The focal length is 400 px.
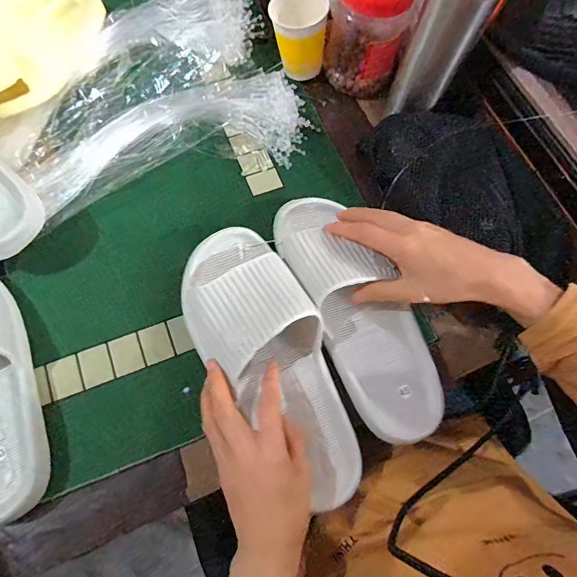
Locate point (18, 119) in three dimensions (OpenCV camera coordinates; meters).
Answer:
(-0.323, -0.202, 0.480)

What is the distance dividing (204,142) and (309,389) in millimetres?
321

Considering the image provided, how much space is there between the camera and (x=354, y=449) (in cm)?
37.8

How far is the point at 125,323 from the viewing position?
427 millimetres

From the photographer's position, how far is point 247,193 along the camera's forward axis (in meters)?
0.489

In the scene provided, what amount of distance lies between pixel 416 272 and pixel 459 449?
8.79 inches

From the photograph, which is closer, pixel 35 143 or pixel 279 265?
pixel 279 265

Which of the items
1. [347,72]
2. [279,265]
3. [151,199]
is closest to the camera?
[279,265]

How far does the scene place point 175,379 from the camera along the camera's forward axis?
40.8 cm

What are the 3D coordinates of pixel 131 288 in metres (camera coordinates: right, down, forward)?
(-0.172, 0.000, 0.441)

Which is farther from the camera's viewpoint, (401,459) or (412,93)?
(412,93)

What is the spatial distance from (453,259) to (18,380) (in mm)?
419

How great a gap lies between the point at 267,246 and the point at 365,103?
0.256 meters

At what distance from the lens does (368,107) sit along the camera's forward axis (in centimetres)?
53.6

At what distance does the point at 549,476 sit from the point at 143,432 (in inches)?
39.03

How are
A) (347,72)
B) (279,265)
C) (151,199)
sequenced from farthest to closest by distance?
(347,72) → (151,199) → (279,265)

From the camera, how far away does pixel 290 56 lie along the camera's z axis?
20.51 inches

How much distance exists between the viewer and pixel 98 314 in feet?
1.409

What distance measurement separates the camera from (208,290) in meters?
0.393

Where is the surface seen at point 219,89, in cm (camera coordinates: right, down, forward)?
(-8.6, -24.8, 50.2)

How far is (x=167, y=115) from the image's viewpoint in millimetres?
490

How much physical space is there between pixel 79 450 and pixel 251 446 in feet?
0.564

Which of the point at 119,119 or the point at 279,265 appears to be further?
the point at 119,119
